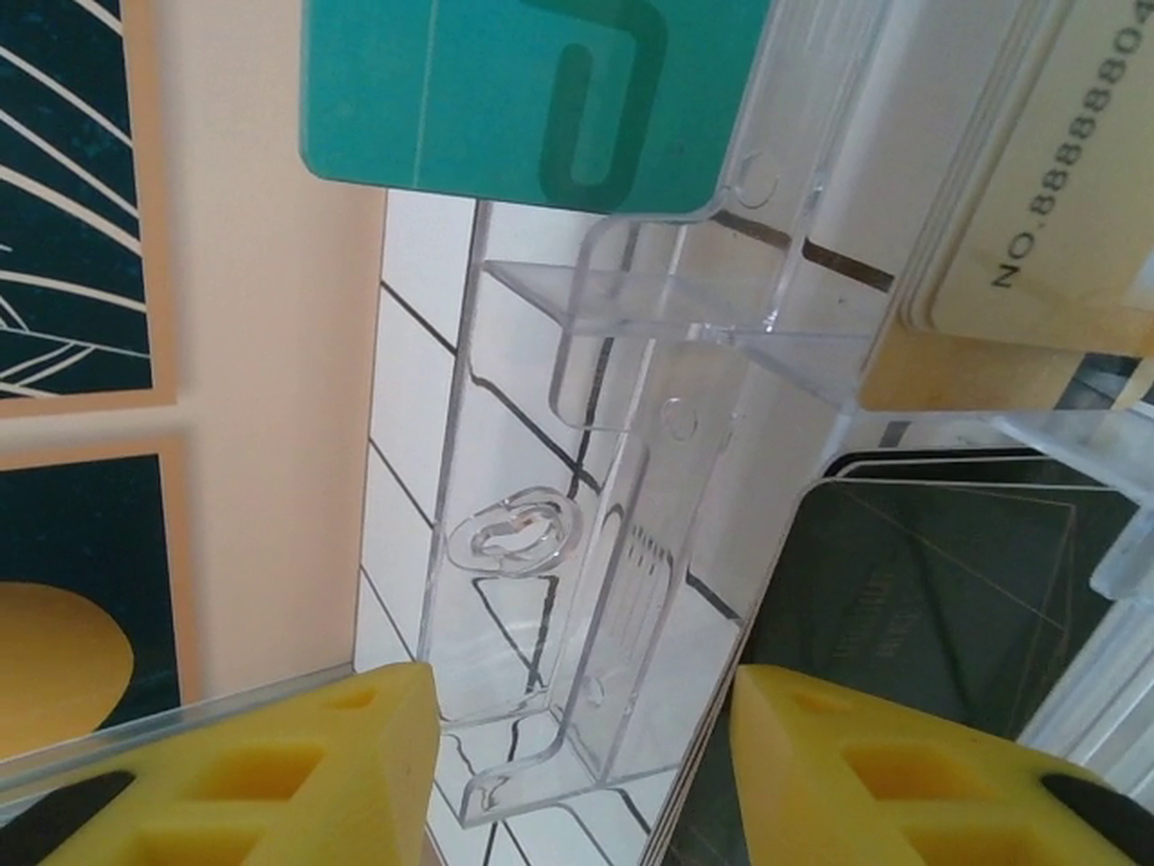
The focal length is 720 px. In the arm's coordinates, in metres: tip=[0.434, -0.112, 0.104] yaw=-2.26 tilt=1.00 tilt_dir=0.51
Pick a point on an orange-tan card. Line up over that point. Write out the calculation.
Orange-tan card: pixel (1055, 201)
Spot straight below the gripper: (957, 563)
Error right in the image ≈ 0.043 m
Error up in the image ≈ 0.058 m
Image right, in the arm's axes = (cos(yaw), sin(yaw)) = (cos(-2.26), sin(-2.26)) = (-0.636, -0.772)
Image up, in the arm's axes = (-sin(yaw), cos(yaw)) = (0.772, -0.636)
Move = error right · image right + error up · image up = 0.043 · (-0.636, -0.772) + 0.058 · (0.772, -0.636) = (0.017, -0.070) m
Goal = tip + move = (0.434, -0.112) + (0.017, -0.070) = (0.451, -0.182) m
Length of the move = √(0.017² + (-0.070)²) = 0.072 m
Lined up already (within 0.02 m)? 0.072 ≥ 0.02, so no
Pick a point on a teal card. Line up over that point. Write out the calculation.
Teal card: pixel (522, 91)
Spot straight below the gripper: (957, 563)
Error right in the image ≈ -0.001 m
Error up in the image ≈ 0.074 m
Image right, in the arm's axes = (cos(yaw), sin(yaw)) = (cos(-2.26), sin(-2.26)) = (-0.636, -0.772)
Image up, in the arm's axes = (-sin(yaw), cos(yaw)) = (0.772, -0.636)
Move = error right · image right + error up · image up = -0.001 · (-0.636, -0.772) + 0.074 · (0.772, -0.636) = (0.058, -0.046) m
Goal = tip + move = (0.434, -0.112) + (0.058, -0.046) = (0.492, -0.158) m
Length of the move = √(0.058² + (-0.046)²) = 0.074 m
Lined up already (within 0.02 m)? 0.074 ≥ 0.02, so no
